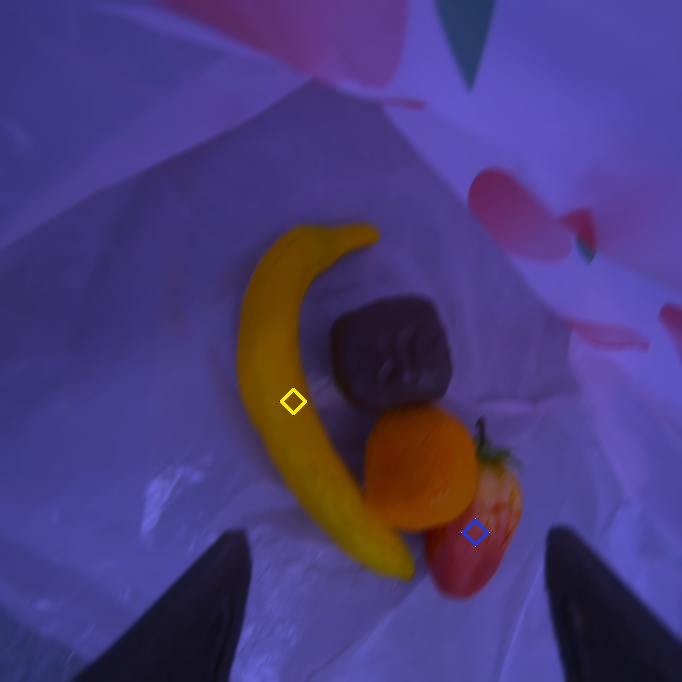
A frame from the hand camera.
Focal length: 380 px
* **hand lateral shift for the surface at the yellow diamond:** Left by 4.1cm
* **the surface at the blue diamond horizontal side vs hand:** Right
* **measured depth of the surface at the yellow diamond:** 17.3cm
